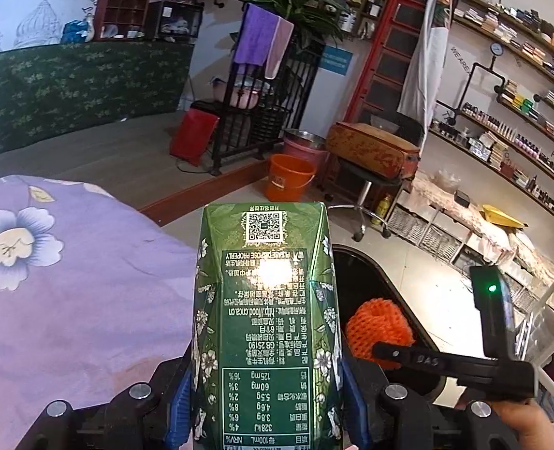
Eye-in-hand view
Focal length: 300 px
Q: The tall green printed milk carton near (268, 371): more than 5 inches from the lens or not? (yes/no)
A: no
Q: I'd like to know the distance between the purple flowered bedspread near (43, 323) and the tall green printed milk carton near (268, 371). Use inches.
A: It's about 9.3 inches.
Q: What is the direct line distance between pixel (156, 337) and pixel (328, 436) (inches)?
A: They're about 7.1 inches apart.
Q: distance from camera to pixel (266, 427) (inches)?
A: Close to 2.7 inches.
Q: Tell me the distance from the viewpoint to the purple flowered bedspread near (43, 323). Use inches.
A: It's 7.5 inches away.
Q: I'm wondering how far pixel (192, 119) is from pixel (266, 427). Use inches.
A: About 71.0 inches apart.
Q: From the camera's point of view, which is nearer: pixel (27, 362) or pixel (192, 119)?
A: Pixel (27, 362) sits closer.
